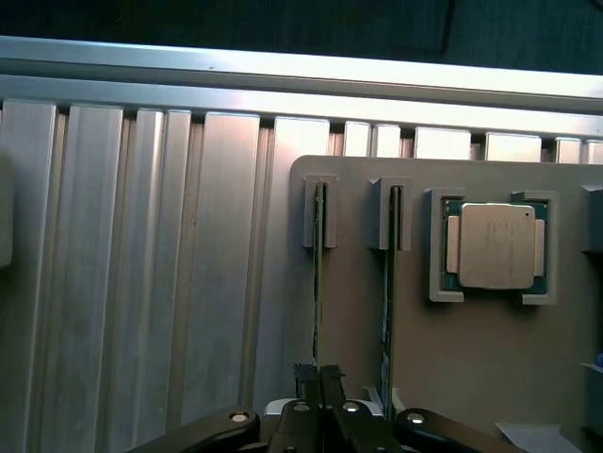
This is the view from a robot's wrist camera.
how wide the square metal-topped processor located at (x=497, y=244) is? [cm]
3.8
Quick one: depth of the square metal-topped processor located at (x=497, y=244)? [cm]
18.4
